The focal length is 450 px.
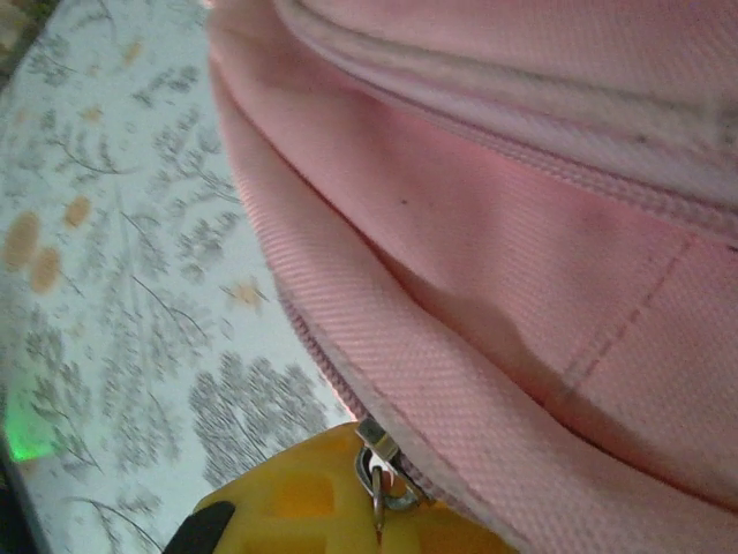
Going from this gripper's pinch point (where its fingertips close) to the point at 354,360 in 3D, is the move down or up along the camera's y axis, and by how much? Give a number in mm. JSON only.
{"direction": "up", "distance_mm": 21}

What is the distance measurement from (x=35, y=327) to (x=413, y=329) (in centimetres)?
26.6

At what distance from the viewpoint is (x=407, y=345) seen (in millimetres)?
73

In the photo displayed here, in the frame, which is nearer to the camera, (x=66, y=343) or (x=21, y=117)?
(x=66, y=343)

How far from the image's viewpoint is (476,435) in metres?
0.065

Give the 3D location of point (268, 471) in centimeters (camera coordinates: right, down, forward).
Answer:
(-1.7, 3.1, 7.2)

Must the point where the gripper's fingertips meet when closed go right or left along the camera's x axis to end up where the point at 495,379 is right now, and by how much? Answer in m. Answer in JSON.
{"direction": "right", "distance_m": 0.018}

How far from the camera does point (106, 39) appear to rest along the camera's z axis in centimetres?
29.7

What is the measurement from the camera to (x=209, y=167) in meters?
0.220

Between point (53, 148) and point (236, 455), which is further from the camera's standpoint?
point (53, 148)

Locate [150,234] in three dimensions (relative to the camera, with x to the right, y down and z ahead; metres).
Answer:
(-0.112, -0.021, 0.227)

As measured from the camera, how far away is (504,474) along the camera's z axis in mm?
62

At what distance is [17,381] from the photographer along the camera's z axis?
0.246m

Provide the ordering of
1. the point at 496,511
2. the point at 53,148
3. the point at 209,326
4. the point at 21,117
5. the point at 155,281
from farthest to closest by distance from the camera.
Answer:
the point at 21,117
the point at 53,148
the point at 155,281
the point at 209,326
the point at 496,511

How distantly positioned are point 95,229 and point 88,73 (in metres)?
0.123

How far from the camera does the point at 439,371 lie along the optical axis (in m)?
0.070

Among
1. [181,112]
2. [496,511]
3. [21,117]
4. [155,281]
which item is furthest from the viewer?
[21,117]

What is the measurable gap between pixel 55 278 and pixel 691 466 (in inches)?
11.70

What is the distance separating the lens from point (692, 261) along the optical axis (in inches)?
2.97

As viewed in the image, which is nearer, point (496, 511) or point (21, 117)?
point (496, 511)

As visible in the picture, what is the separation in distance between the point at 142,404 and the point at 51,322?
0.092 meters

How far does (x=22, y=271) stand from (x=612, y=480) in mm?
325

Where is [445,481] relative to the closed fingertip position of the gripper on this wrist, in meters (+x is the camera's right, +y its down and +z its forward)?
(0.010, -0.005, -0.027)

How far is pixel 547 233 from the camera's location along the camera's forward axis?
8.2 cm

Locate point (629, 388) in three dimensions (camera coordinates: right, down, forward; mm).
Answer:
(40, 17, 70)

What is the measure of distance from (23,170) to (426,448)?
35.3 centimetres

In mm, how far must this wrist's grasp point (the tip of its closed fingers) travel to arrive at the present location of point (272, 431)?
87
